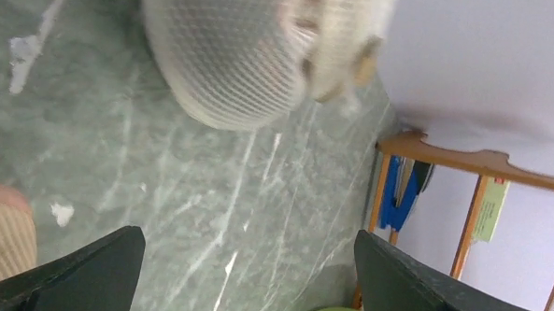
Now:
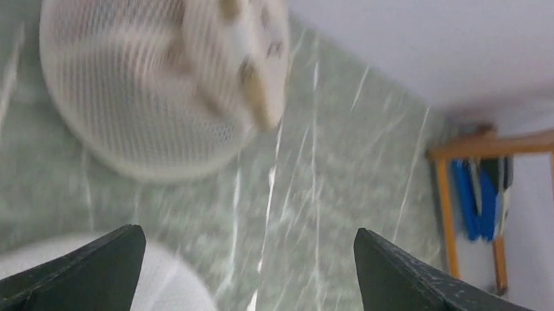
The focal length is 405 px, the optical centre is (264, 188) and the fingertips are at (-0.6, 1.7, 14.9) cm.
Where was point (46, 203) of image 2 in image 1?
[86, 120]
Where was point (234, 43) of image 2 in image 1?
[374, 15]
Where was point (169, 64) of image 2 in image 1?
[305, 13]
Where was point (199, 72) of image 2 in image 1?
[328, 32]
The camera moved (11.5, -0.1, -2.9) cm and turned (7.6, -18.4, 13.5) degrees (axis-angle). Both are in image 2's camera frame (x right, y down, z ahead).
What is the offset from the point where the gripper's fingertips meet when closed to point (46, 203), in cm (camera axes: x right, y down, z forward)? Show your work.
Same point in image 1: (86, 120)
Lens distortion: small
Without the rotation = (86, 120) rotated by (-7.6, 18.4, -13.5) degrees = (222, 203)
Disparity in x = 222 - 46 = 176 px
Pixels from centre = 222 - 264 = -42 px
Depth = (focal length * move right - pixels from centre * move ahead) / disparity = (405 * 11.5 - (-42) * (-2.9)) / 176 = (4657.5 - 121.8) / 176 = 4535.7 / 176 = 25.8 cm
Right of the camera = (x - centre x) * depth / focal length = (46 - 264) * 25.8 / 405 = -13.9 cm
Down from the camera = (y - centre y) * depth / focal length = (203 - 188) * 25.8 / 405 = 1.0 cm
Offset = (right, down, depth) - fingertips = (-13.9, 1.0, 25.8) - (-0.6, 1.7, 14.9) = (-13.3, -0.7, 10.9) cm
Would the fingertips close on that exact spot? no
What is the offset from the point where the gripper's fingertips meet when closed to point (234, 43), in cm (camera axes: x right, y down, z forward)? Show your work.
Same point in image 1: (374, 15)
Lens distortion: small
Without the rotation = (374, 15) rotated by (-7.6, 18.4, -13.5) degrees = (477, 19)
Disparity in x = 477 - 234 = 243 px
Pixels from centre = 477 - 264 = 213 px
Depth = (focal length * move right - pixels from centre * move ahead) / disparity = (405 * 11.5 - 213 * (-2.9)) / 243 = (4657.5 - (-617.7)) / 243 = 5275.2 / 243 = 21.7 cm
Right of the camera = (x - centre x) * depth / focal length = (234 - 264) * 21.7 / 405 = -1.6 cm
Down from the camera = (y - centre y) * depth / focal length = (43 - 188) * 21.7 / 405 = -7.8 cm
Offset = (right, down, depth) - fingertips = (-1.6, -7.8, 21.7) - (-0.6, 1.7, 14.9) = (-1.0, -9.5, 6.8) cm
Would the fingertips close on that exact spot? no
